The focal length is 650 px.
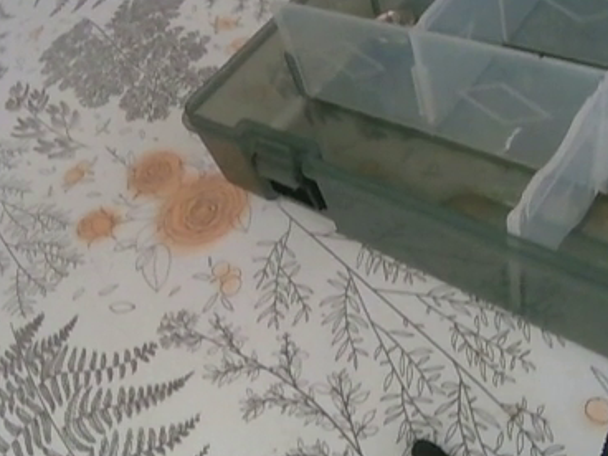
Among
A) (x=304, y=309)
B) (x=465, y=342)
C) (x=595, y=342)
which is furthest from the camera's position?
(x=304, y=309)

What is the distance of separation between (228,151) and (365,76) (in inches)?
2.70

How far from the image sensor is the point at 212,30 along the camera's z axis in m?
0.39

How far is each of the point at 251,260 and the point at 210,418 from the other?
2.72 inches

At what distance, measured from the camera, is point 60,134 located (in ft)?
1.22

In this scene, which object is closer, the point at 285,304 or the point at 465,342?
the point at 465,342

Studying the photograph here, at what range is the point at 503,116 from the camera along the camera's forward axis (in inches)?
9.67

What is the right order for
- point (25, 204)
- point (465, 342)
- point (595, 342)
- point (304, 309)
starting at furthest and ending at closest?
1. point (25, 204)
2. point (304, 309)
3. point (465, 342)
4. point (595, 342)

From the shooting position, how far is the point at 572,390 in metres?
0.21

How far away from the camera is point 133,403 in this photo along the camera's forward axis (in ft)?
0.81

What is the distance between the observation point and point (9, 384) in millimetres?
271

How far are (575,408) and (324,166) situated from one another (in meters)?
0.11

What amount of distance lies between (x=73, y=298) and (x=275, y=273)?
9.6 centimetres

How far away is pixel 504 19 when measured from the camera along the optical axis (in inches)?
11.56

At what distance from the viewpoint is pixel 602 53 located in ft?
0.91

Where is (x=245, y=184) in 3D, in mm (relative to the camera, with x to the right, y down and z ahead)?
(-26, -19, 286)

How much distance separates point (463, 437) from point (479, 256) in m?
0.06

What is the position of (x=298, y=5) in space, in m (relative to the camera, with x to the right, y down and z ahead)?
(-0.003, -0.094, 0.273)

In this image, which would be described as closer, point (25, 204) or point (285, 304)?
point (285, 304)

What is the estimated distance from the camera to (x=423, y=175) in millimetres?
275

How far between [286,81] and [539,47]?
116 millimetres

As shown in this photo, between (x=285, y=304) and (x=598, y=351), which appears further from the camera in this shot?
(x=285, y=304)

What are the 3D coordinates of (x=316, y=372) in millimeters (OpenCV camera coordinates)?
(4, 52, 235)
